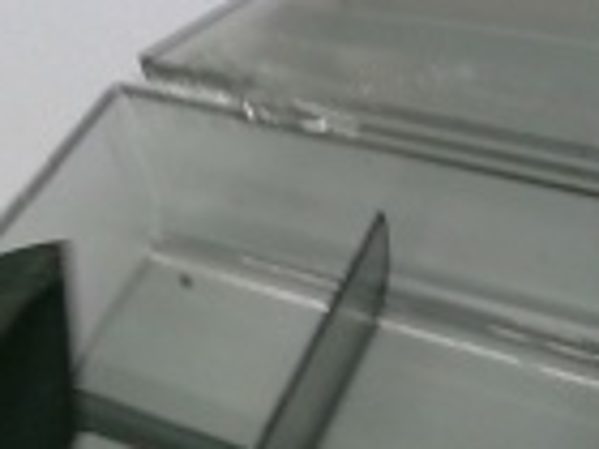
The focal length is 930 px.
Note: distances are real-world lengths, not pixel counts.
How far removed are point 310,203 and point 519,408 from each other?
60mm

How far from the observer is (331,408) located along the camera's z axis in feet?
0.614

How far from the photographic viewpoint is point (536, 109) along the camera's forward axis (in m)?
0.236

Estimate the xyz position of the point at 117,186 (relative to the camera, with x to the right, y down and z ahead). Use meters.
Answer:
(-0.040, -0.008, 0.206)

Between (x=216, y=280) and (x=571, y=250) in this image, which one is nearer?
(x=571, y=250)

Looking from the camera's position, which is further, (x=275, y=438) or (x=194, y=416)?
(x=194, y=416)

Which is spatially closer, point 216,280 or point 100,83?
point 216,280

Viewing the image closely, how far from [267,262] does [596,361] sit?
7.6 centimetres

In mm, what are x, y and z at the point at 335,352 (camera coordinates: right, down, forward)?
(7, 25, 183)

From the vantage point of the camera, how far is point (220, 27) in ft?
0.882

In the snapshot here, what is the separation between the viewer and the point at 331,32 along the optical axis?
268 mm

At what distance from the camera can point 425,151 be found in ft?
0.576

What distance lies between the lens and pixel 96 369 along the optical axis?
20.4 centimetres

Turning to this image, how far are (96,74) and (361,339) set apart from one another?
130 mm

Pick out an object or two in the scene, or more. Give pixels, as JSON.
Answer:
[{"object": "clear compartment box", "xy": [536, 429]}]

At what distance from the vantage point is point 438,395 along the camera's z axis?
0.187 metres

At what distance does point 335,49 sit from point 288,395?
0.411 feet

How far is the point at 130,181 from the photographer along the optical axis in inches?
8.26
